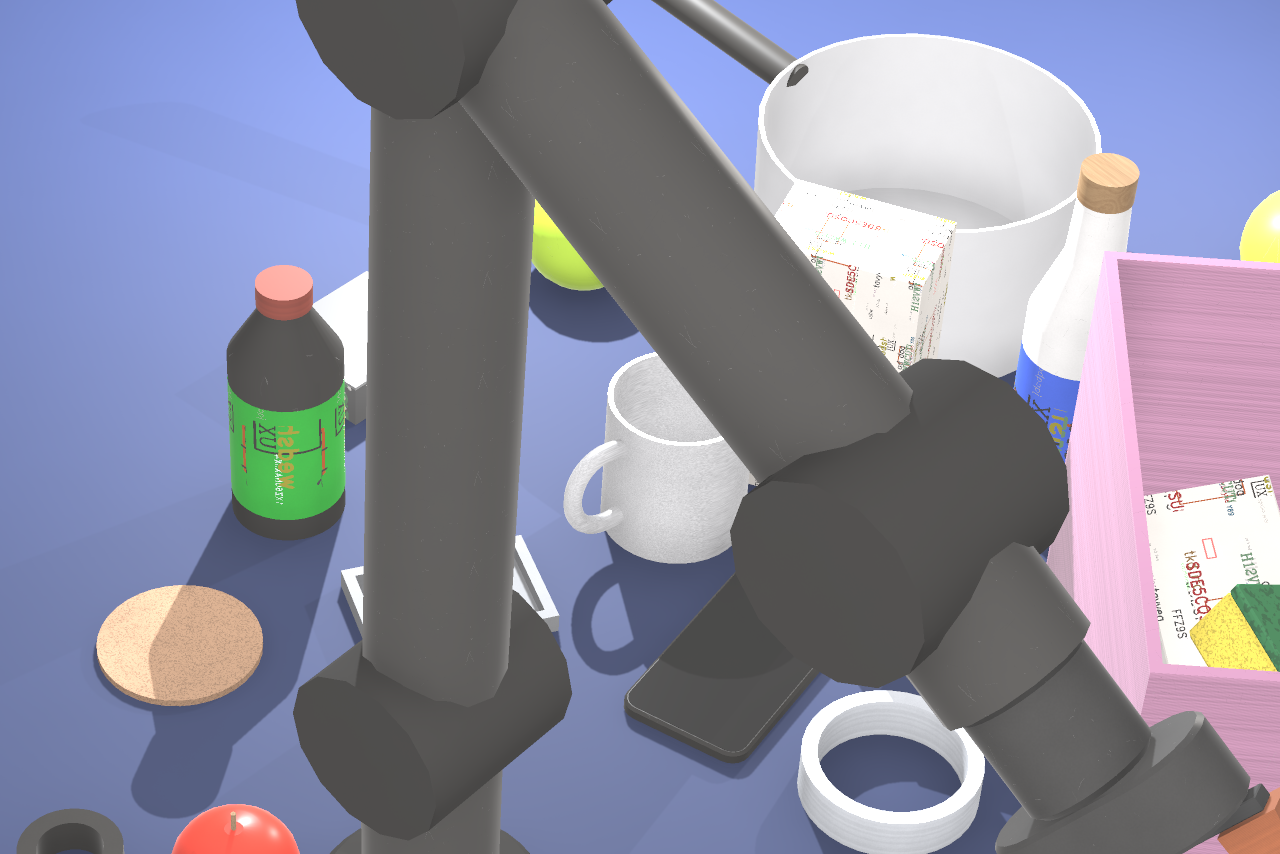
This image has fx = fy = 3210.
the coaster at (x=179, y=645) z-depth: 5.5 feet
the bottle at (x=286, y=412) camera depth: 5.5 feet
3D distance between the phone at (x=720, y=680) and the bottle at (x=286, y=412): 0.9 feet
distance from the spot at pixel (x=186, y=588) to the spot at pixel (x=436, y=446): 1.5 feet
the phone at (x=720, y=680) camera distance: 5.5 feet
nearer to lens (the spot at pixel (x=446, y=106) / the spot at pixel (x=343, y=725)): the spot at pixel (x=446, y=106)
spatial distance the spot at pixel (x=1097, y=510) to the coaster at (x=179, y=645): 1.6 feet
